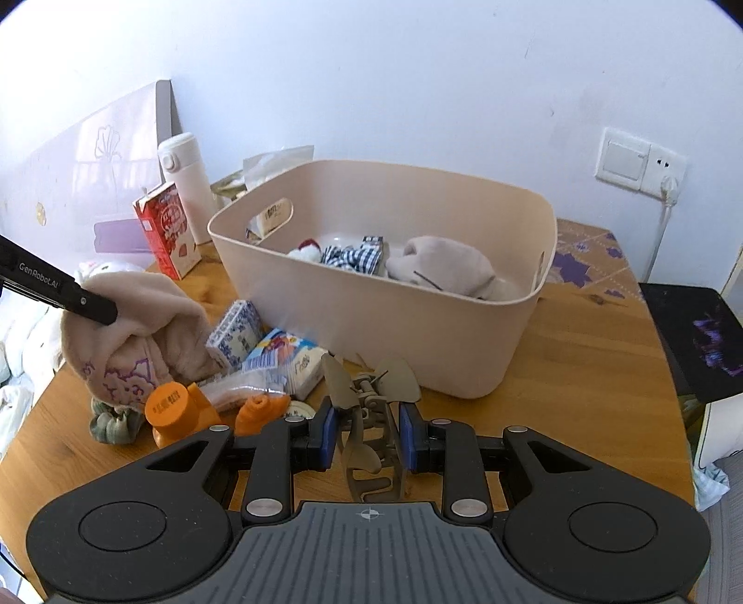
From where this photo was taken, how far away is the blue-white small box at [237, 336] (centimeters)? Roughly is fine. 29 cm
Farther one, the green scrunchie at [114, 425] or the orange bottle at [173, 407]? the green scrunchie
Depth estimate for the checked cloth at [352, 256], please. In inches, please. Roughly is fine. 12 in
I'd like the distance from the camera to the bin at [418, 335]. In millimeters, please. 234 mm
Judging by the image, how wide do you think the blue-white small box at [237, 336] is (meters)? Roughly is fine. 0.04 m
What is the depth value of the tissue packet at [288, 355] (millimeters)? 281 mm
